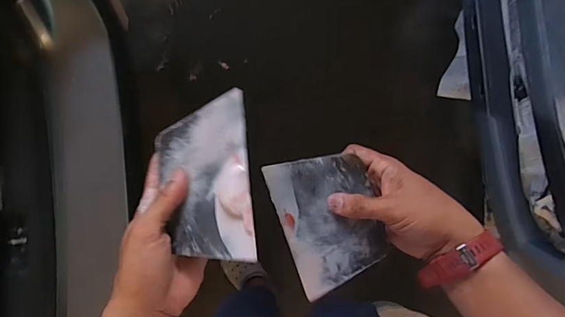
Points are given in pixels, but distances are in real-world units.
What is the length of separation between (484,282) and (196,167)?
0.917ft

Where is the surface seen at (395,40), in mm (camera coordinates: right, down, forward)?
(352, -370, 1329)

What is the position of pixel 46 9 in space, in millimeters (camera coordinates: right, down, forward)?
(-443, -277, 788)

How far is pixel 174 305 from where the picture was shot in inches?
14.62

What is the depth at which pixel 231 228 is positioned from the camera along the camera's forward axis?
350mm

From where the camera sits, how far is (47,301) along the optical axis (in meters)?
0.755

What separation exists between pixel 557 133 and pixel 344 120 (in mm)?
693

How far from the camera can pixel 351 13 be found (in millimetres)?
1360

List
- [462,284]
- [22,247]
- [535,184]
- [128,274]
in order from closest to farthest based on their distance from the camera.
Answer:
1. [128,274]
2. [462,284]
3. [22,247]
4. [535,184]

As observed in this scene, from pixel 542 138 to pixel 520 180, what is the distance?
0.143m

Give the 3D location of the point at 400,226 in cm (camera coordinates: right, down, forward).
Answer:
(11.0, 6.4, 38.7)

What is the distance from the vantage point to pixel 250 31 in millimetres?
1468

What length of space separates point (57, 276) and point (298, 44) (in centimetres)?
102.1

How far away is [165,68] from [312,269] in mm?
1213

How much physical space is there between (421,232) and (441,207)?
0.031 meters

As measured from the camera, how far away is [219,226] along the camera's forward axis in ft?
1.167

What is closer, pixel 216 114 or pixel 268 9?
pixel 216 114

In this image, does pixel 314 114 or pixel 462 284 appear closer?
pixel 462 284

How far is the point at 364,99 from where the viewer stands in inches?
53.94

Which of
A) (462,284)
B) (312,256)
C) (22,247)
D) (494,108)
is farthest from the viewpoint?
(494,108)

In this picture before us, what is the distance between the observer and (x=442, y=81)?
4.098 ft

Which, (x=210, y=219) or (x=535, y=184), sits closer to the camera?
(x=210, y=219)

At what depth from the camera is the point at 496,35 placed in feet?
3.226
